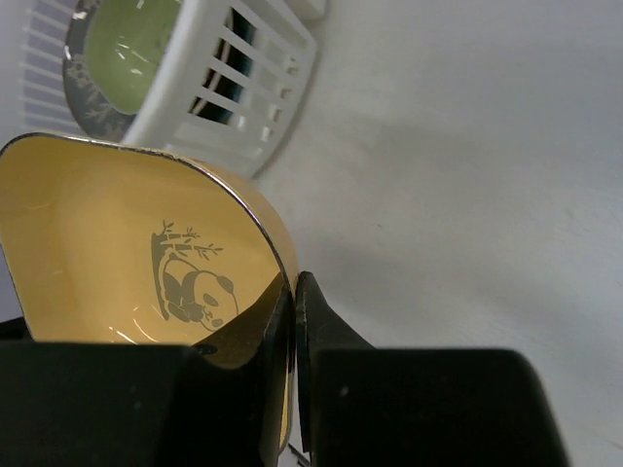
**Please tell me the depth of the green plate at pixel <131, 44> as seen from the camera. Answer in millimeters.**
394

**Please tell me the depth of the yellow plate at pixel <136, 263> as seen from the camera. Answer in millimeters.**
186

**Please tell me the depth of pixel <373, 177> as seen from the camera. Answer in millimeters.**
329

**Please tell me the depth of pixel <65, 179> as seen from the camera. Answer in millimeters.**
167

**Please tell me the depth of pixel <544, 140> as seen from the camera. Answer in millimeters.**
258

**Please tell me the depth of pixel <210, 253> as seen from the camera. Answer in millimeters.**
172

